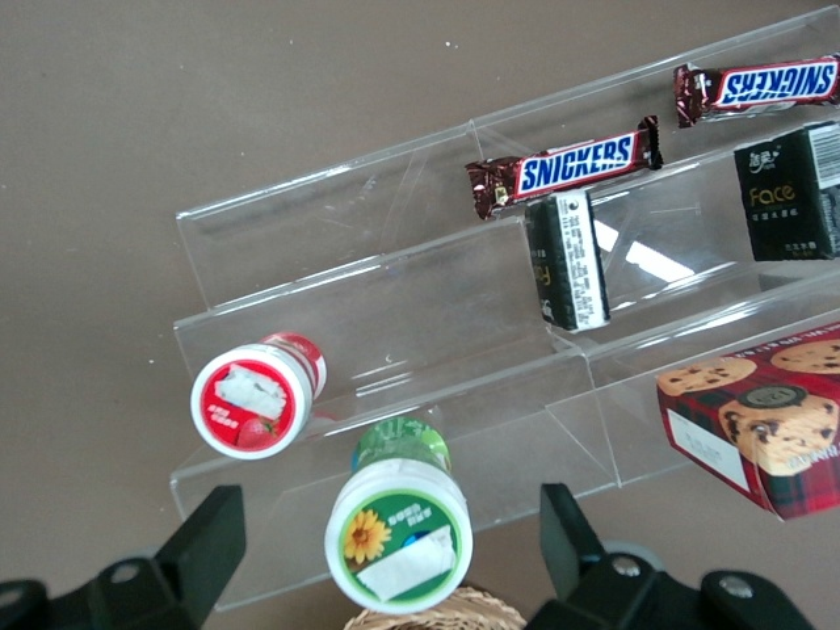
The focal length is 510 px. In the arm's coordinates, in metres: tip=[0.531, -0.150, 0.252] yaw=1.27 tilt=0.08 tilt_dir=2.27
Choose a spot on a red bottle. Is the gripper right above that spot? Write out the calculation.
Red bottle: pixel (252, 393)
Where the gripper would land: (402, 361)
Gap right in the image ≈ -0.069 m
Gap up in the image ≈ 0.013 m, ignoring height (the point only appears below the landing spot because of the viewpoint)
Image right, in the arm's axes = (cos(yaw), sin(yaw)) = (cos(1.27), sin(1.27)) = (0.296, 0.955)
Image up, in the arm's axes = (-sin(yaw), cos(yaw)) = (-0.955, 0.296)
Move = gap right × image right + gap up × image up = -0.069 × (0.296, 0.955) + 0.013 × (-0.955, 0.296) = (-0.033, -0.062) m
New position = tip + move = (0.531, -0.150) + (-0.033, -0.062) = (0.498, -0.212) m
Distance to move = √((-0.033)² + (-0.062)²) = 0.070 m
Lined up (within 0.02 m)? 0.070 ≥ 0.02, so no
